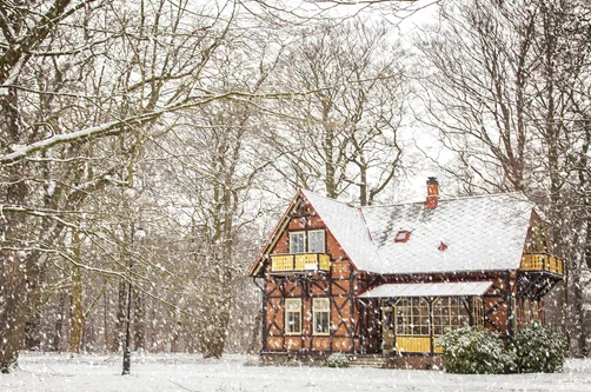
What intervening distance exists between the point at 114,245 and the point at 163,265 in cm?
70

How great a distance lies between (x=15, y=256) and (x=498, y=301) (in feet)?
52.6

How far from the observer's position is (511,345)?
68.5ft

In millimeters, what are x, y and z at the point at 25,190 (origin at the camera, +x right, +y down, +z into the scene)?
(-6329, -139, 15010)

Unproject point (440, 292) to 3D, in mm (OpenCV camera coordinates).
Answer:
(5082, 3380, 22816)

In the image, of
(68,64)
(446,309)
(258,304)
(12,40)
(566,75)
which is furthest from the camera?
(258,304)

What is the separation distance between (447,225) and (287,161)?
734 cm

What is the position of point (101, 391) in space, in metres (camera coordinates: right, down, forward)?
(-4.10, 4.14, 13.52)

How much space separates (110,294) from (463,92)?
101ft

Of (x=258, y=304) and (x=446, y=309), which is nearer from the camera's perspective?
(x=446, y=309)

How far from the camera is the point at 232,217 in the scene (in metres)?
29.2

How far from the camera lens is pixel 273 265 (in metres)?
26.0

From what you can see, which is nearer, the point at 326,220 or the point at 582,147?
the point at 582,147

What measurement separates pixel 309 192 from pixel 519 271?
27.9 ft

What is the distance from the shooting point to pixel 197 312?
9.07m

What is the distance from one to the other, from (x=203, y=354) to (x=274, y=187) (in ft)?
27.1

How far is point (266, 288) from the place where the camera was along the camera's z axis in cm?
2698

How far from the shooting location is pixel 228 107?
1010 cm

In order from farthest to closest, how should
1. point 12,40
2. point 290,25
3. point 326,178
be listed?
point 326,178 → point 12,40 → point 290,25

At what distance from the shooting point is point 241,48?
8.12m

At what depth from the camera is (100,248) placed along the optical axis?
8006 millimetres

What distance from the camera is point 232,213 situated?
28.5m

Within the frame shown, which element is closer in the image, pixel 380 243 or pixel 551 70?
pixel 551 70
